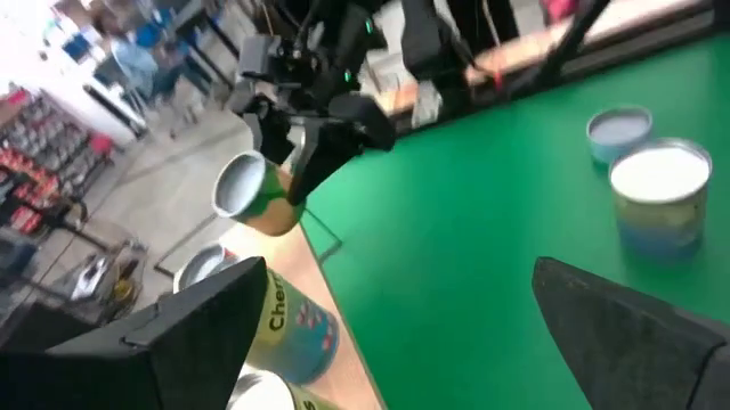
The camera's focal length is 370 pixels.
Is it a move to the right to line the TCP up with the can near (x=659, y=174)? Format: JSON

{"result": true}

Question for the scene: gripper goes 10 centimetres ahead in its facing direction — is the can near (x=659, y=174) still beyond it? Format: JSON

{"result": true}

